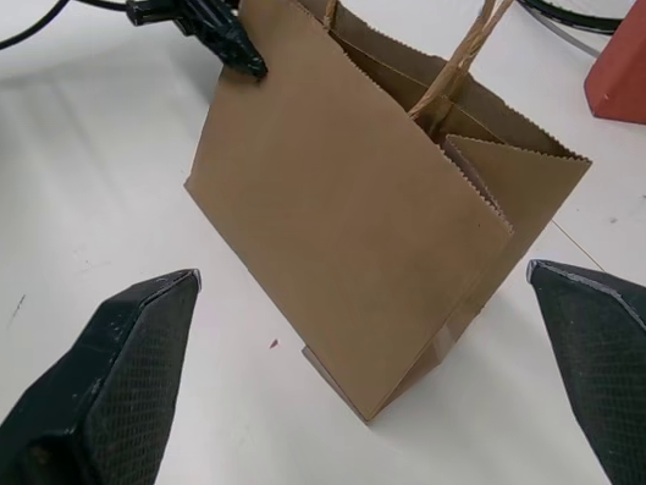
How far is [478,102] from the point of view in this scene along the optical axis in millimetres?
213

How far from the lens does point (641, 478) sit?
0.070 meters

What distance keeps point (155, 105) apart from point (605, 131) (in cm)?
38.9

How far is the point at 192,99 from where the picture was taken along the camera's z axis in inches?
15.24

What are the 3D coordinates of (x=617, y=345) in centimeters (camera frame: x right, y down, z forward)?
(4.5, 1.6, 7.4)

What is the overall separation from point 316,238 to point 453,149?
3.66 inches

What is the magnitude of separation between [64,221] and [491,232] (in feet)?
0.888

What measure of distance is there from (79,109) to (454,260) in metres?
0.315

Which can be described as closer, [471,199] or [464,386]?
[471,199]

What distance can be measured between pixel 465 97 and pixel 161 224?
21.3 centimetres

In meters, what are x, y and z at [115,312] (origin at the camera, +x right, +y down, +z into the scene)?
(-0.032, 0.011, 0.074)

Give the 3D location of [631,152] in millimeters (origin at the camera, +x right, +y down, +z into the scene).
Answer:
(268, -78, 414)

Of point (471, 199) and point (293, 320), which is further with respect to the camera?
point (293, 320)

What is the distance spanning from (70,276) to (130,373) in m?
0.262

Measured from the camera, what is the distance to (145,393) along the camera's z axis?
0.074 meters

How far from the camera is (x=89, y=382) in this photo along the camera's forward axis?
0.202ft

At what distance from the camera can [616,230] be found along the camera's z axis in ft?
1.191

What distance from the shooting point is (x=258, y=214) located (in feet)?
0.958

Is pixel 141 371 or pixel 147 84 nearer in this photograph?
pixel 141 371

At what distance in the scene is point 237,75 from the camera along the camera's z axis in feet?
0.916

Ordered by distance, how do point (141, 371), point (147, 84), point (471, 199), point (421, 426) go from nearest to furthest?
point (141, 371) → point (471, 199) → point (421, 426) → point (147, 84)

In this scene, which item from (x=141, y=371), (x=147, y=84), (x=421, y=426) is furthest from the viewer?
(x=147, y=84)

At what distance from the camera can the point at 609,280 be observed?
0.266 feet
